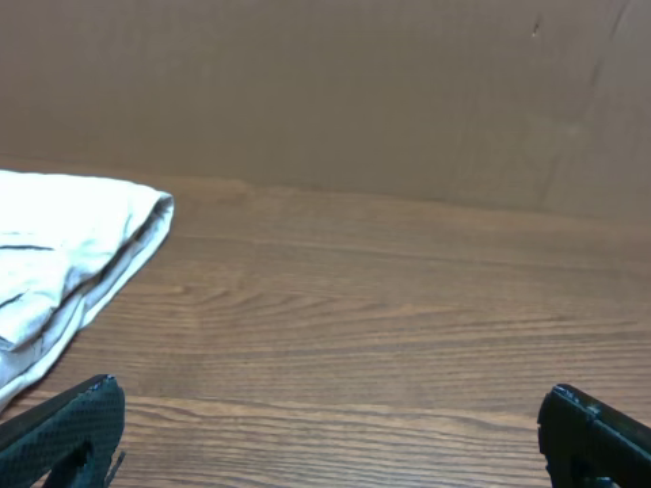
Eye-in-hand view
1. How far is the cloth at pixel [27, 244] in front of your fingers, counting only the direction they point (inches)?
9.2
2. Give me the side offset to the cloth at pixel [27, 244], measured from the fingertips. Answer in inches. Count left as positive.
9.4
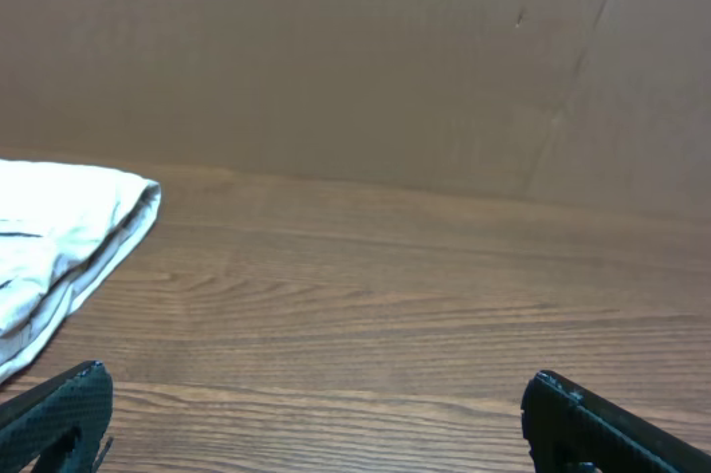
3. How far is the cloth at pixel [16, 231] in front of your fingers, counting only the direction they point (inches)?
9.2
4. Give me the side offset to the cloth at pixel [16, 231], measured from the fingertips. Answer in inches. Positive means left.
9.4
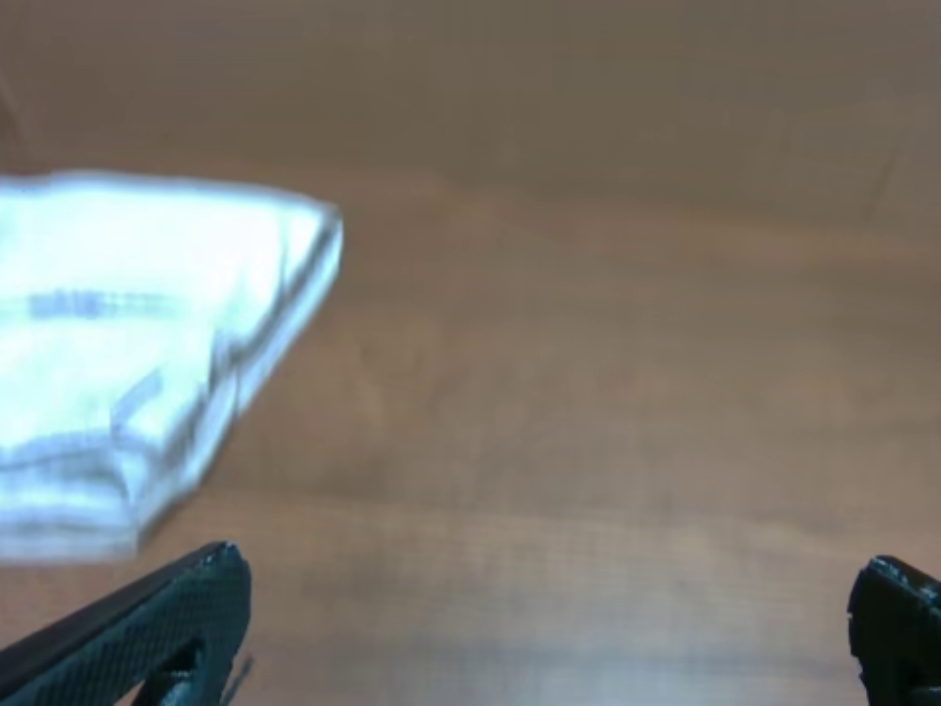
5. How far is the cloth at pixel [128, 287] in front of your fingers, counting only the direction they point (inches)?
11.3
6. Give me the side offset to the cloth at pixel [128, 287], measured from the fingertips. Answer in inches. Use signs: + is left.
10.1
